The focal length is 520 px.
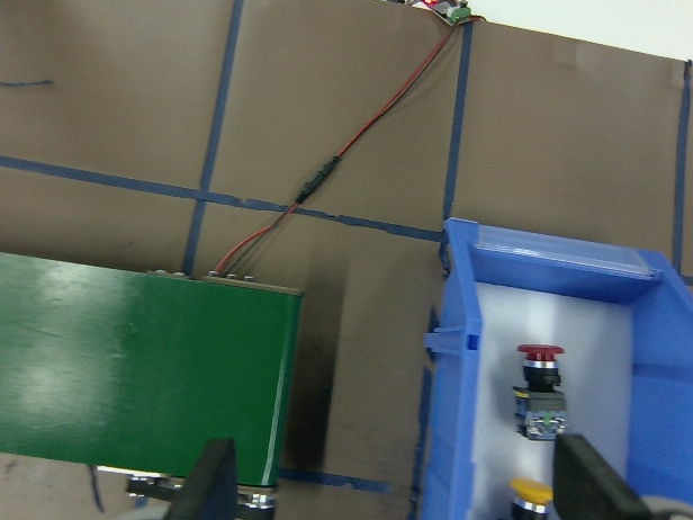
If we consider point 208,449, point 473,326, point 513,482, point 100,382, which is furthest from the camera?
point 513,482

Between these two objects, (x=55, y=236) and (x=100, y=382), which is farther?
(x=55, y=236)

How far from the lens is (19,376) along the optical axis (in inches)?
15.95

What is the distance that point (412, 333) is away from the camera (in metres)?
0.495

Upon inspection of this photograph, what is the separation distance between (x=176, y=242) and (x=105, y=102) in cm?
15.5

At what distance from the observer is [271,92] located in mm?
521

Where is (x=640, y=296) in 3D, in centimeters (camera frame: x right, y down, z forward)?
(26.7, 3.3, 47.0)

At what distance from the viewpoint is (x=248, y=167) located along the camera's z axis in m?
0.509

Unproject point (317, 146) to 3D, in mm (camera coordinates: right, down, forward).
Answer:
(-28, -111, 516)

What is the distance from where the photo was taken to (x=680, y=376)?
0.414 m

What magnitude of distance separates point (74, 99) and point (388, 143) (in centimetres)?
30.7

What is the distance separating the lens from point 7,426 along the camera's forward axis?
398 millimetres

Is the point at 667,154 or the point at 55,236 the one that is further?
the point at 667,154

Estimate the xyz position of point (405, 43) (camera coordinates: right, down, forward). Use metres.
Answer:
(0.061, -0.223, 0.537)

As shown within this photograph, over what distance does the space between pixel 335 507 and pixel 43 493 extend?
10.10 inches

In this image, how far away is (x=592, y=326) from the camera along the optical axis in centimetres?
47.6

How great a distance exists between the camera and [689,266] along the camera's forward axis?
0.521 m

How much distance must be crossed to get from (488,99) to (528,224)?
135 millimetres

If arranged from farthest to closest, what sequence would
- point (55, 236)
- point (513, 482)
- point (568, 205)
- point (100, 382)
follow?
point (568, 205), point (55, 236), point (513, 482), point (100, 382)

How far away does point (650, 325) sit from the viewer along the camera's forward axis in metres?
0.456

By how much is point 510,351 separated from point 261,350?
220 mm

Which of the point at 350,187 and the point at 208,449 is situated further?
the point at 350,187

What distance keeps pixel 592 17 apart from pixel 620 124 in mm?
122
